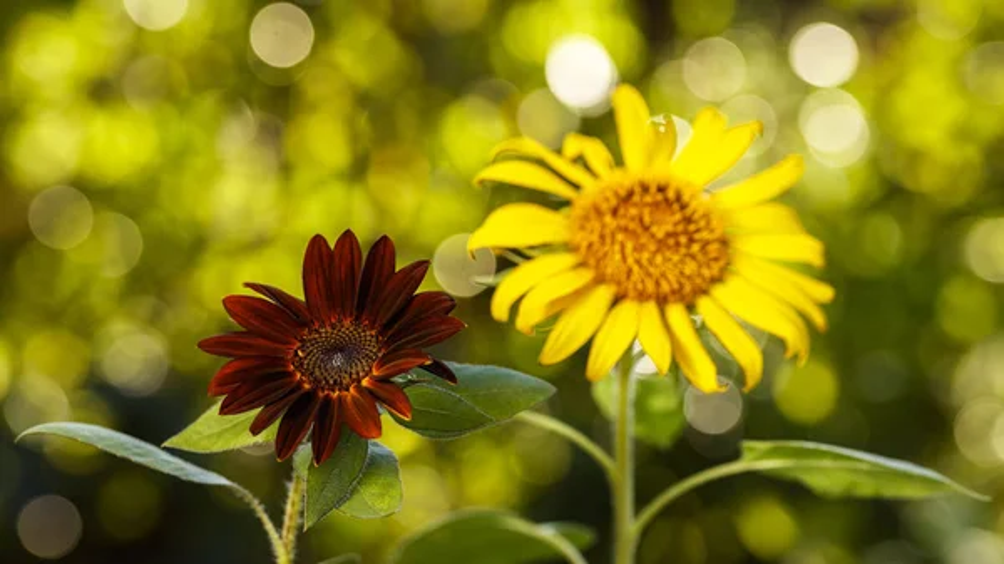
For the yellow sunflower, the width is 101 millimetres.
For the flower center disc @ [650, 240], the width is 48 millimetres.
A gripper closing on the dark red flower needs an opening of about 64 millimetres.
